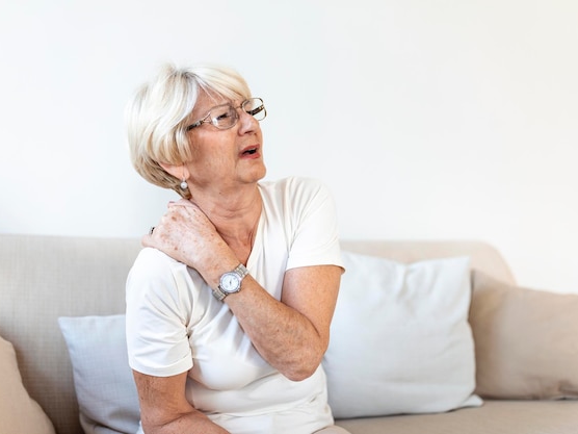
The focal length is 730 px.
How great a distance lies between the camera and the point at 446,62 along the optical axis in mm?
2574

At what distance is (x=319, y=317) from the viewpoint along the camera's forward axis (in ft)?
4.85

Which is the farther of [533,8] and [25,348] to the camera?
[533,8]

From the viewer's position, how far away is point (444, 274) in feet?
6.91

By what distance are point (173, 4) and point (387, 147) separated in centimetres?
86

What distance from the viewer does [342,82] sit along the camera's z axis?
7.82 ft

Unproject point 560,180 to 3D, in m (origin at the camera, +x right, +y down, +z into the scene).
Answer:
(1.05, -0.14, 2.82)

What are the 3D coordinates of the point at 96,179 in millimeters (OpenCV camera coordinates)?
(-538, -104, 2034)

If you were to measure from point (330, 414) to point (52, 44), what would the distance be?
1.21 metres

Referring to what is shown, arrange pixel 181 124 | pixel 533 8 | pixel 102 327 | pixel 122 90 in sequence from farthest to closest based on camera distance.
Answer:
pixel 533 8, pixel 122 90, pixel 102 327, pixel 181 124

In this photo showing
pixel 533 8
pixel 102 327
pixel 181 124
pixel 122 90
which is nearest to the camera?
pixel 181 124

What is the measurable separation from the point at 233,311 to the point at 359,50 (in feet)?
4.21

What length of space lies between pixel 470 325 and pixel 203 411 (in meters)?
0.98

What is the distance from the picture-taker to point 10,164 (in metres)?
1.94

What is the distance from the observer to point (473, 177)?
104 inches

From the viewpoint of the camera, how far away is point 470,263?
7.71 ft

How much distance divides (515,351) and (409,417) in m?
0.39

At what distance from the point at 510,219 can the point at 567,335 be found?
0.77 metres

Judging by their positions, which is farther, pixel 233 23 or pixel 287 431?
pixel 233 23

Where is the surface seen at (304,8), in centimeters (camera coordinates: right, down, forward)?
(5, -66, 230)

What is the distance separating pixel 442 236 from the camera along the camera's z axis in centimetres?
262

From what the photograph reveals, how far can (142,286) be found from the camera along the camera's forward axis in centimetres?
140

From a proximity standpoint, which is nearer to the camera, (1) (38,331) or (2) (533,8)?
(1) (38,331)
